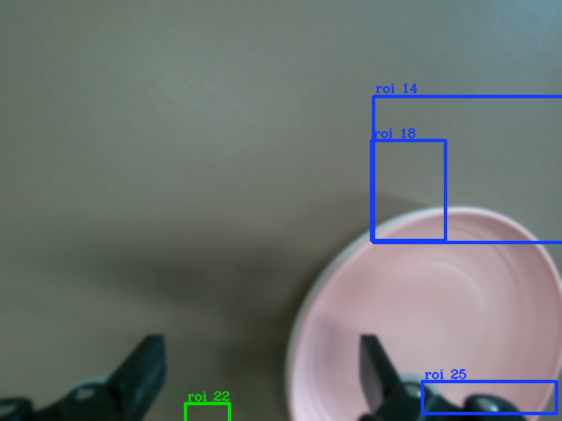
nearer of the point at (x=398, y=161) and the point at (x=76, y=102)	the point at (x=76, y=102)
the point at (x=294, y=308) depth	21.9 centimetres
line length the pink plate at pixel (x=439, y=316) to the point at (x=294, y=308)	10.0 centimetres
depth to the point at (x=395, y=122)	21.9 centimetres
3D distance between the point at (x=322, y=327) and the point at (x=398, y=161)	11.6 centimetres
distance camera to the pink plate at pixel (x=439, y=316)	23.1 centimetres
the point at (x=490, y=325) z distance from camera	23.8 centimetres
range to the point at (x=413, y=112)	22.0 centimetres
